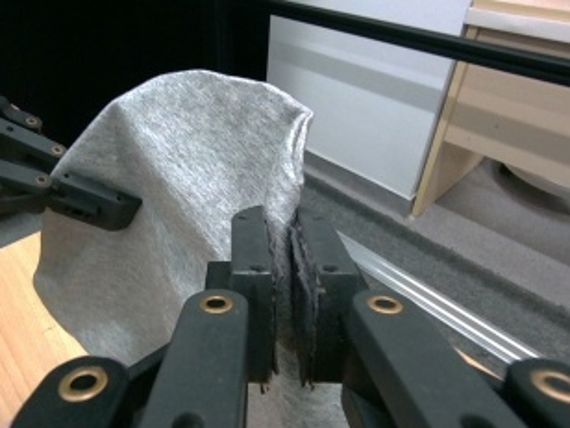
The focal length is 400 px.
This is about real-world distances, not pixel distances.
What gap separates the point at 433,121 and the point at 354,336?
4.455 ft

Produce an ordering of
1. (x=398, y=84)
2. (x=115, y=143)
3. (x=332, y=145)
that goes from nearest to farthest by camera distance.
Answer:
(x=115, y=143), (x=398, y=84), (x=332, y=145)

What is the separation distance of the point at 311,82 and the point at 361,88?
0.731 feet

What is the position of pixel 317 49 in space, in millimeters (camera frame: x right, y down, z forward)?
(113, -595, 1471)

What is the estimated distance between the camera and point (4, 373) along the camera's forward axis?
1.195 ft

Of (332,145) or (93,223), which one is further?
(332,145)

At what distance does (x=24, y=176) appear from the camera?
0.172 m

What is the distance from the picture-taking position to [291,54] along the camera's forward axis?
155.8 centimetres

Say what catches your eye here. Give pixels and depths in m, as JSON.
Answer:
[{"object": "grey fabric", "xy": [195, 178], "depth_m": 0.159}]

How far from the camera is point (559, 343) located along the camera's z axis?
115.2 centimetres

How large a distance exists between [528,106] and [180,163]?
48.68 inches

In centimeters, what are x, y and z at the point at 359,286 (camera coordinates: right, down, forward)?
(1.4, 1.4, 7.9)

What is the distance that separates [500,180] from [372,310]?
189.4cm

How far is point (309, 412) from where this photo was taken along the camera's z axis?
0.316 ft

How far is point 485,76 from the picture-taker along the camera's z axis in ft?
3.893

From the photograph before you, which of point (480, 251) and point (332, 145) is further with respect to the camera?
point (332, 145)

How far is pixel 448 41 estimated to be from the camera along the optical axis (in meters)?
0.891

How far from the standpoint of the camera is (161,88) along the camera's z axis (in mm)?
172
